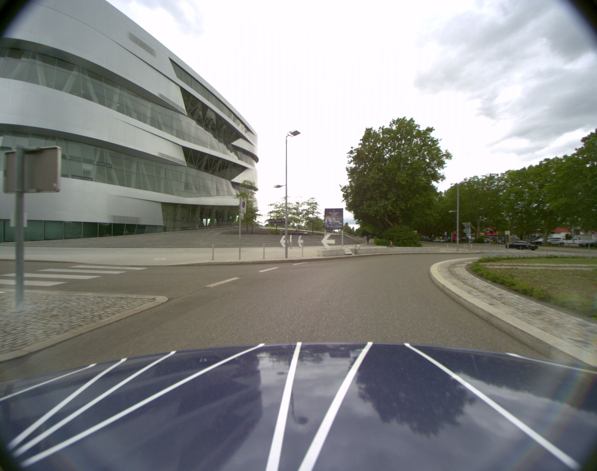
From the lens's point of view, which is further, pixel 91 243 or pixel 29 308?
pixel 91 243

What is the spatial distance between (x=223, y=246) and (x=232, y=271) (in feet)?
72.3

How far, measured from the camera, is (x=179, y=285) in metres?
7.28

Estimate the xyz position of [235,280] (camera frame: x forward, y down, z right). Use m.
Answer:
(8.15, 1.65, -2.47)

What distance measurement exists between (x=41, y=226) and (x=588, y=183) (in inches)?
3493

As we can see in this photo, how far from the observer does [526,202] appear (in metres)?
47.0

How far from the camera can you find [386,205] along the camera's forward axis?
115ft

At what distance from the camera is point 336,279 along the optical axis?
8499mm

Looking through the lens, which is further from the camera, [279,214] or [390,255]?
[279,214]

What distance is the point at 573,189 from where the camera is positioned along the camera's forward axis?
3506 centimetres

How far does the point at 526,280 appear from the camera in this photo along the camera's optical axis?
294 inches

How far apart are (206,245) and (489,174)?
77356 mm

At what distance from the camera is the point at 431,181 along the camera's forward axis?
3318 centimetres

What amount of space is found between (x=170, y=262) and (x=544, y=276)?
17.7 m

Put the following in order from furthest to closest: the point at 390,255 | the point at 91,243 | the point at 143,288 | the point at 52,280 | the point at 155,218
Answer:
the point at 155,218 > the point at 91,243 > the point at 390,255 > the point at 52,280 > the point at 143,288

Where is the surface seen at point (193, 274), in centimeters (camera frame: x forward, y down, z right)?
(943, 167, -477)

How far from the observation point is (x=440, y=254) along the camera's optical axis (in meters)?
23.2

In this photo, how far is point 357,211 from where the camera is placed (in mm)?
44323

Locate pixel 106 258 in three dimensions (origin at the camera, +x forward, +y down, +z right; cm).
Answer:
(1395, 136, -1288)

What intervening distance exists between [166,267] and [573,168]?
5805 cm

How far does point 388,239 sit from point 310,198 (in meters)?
27.5

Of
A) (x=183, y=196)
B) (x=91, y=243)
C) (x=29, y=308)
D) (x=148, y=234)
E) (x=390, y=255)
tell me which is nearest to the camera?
(x=29, y=308)

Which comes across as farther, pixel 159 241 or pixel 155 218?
pixel 155 218
